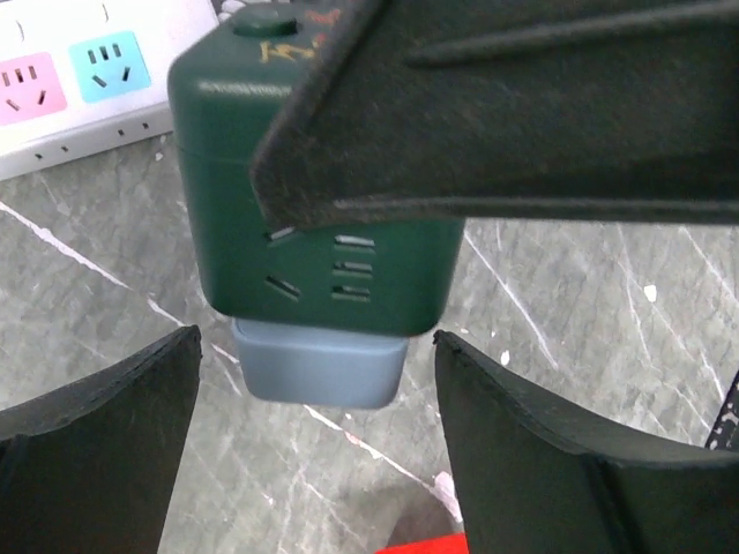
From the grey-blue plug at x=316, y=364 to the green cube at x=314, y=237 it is 1.5 inches.
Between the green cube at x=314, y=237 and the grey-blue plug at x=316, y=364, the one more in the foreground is the green cube.
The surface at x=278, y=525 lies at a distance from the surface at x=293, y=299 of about 7.7 inches.
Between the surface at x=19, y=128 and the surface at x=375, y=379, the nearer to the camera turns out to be the surface at x=375, y=379.
